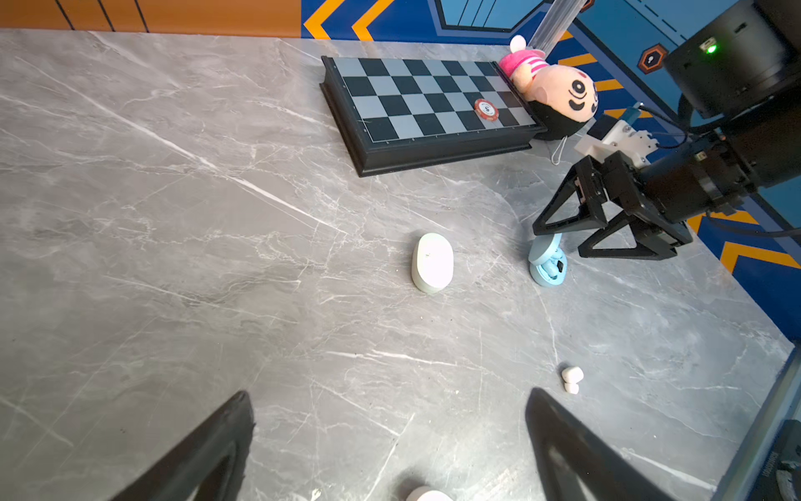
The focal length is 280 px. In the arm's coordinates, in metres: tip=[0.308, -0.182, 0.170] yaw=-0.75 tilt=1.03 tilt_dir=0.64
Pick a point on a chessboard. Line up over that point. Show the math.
Chessboard: pixel (410, 122)
Going straight down, the gripper lands at: (332, 417)
Offset right in the picture: about 0.065 m
Offset up in the picture: about 0.303 m
Picture right, in the arm's axes = (cos(yaw), sin(yaw)) = (cos(-0.75), sin(-0.75)) = (0.732, -0.682)
Picture up, in the arm's axes = (-sin(yaw), cos(yaw)) = (0.682, 0.732)
Move = offset right * picture right + offset up * picture up = 0.065 * (0.732, -0.682) + 0.303 * (0.682, 0.732) = (0.254, 0.177) m
Target = tip + move = (0.308, -0.182) + (0.254, 0.177) = (0.562, -0.005) m
Distance to move = sqrt(0.254^2 + 0.177^2) = 0.310 m
Lined up before the move (within 0.02 m)? 0.310 >= 0.02, so no
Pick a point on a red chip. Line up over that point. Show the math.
Red chip: pixel (485, 108)
Going straight down, the gripper lands at: (332, 417)
Offset right in the picture: about 0.183 m
Offset up in the picture: about 0.366 m
Picture right, in the arm's axes = (cos(yaw), sin(yaw)) = (cos(-0.75), sin(-0.75)) = (0.732, -0.682)
Picture up, in the arm's axes = (-sin(yaw), cos(yaw)) = (0.682, 0.732)
Move = offset right * picture right + offset up * picture up = 0.183 * (0.732, -0.682) + 0.366 * (0.682, 0.732) = (0.384, 0.143) m
Target = tip + move = (0.308, -0.182) + (0.384, 0.143) = (0.692, -0.039) m
Distance to move = sqrt(0.384^2 + 0.143^2) = 0.410 m
Lined up before the move (within 0.02 m)? 0.410 >= 0.02, so no
